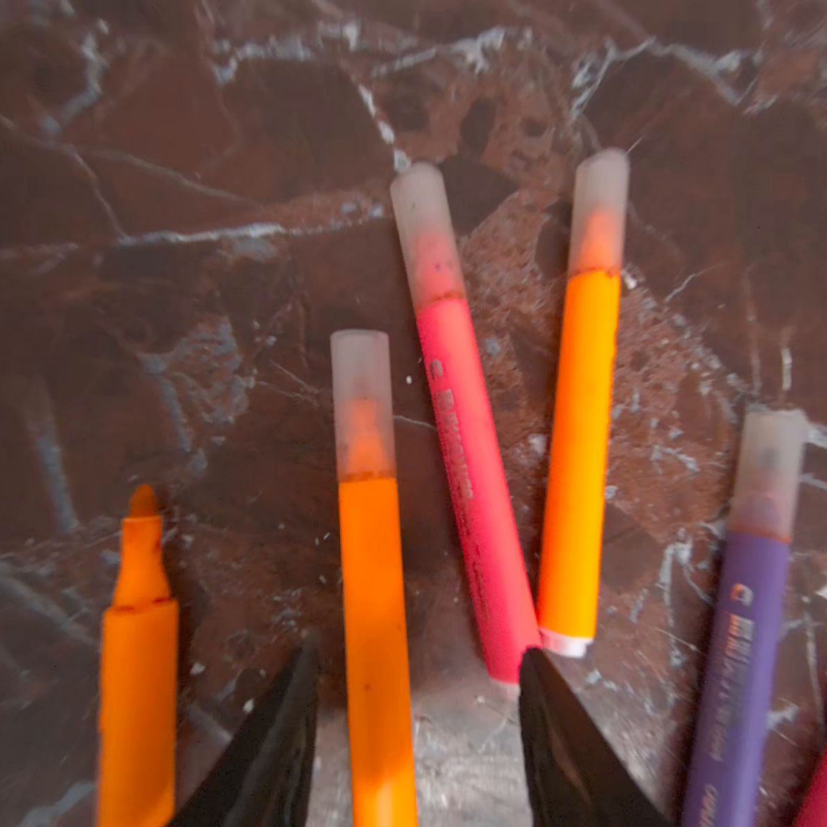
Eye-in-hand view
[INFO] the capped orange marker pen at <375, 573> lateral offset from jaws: 0.01 m left
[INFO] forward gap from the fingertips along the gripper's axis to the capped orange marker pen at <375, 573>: 0.02 m
